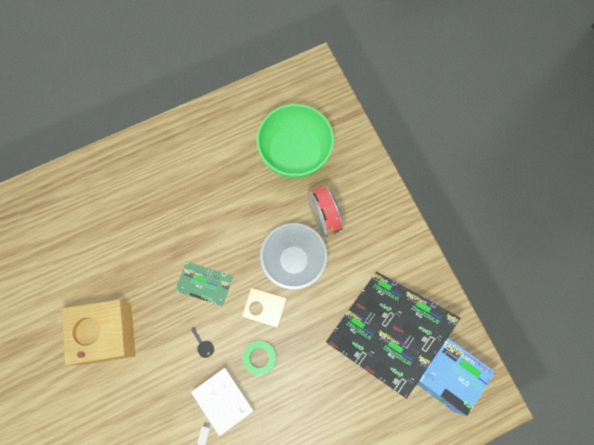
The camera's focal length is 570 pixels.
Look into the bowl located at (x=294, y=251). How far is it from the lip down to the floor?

4 cm

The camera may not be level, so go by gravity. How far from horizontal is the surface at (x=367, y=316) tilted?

30°

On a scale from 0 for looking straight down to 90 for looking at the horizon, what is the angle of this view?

14°

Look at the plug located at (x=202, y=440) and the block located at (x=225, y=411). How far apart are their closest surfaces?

1 cm

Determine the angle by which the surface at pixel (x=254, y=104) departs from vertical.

90°

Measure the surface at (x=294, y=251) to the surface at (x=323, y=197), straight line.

12 cm

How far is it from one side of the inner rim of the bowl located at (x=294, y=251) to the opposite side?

10 cm

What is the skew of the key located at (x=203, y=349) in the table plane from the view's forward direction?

32°

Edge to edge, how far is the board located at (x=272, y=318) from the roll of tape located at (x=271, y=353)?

3 cm

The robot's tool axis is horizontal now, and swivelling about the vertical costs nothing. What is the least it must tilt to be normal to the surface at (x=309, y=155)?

90°

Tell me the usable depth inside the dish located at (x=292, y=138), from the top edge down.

5 cm

